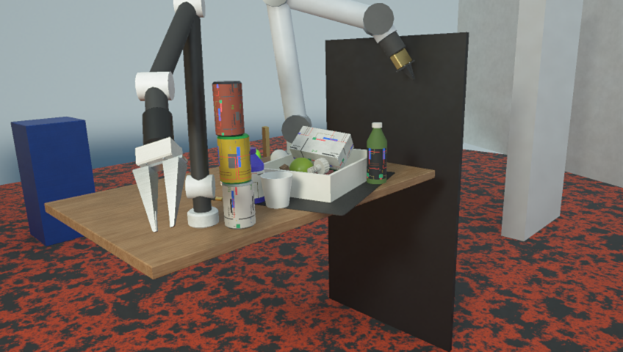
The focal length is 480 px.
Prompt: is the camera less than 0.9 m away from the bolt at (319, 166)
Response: no

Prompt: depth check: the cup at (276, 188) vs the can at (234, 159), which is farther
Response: the cup

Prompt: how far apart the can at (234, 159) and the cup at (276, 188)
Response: 0.2 m

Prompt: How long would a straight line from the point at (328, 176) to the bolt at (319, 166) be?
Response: 0.1 m

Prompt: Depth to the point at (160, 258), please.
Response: 1.0 m

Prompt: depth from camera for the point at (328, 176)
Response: 1.3 m

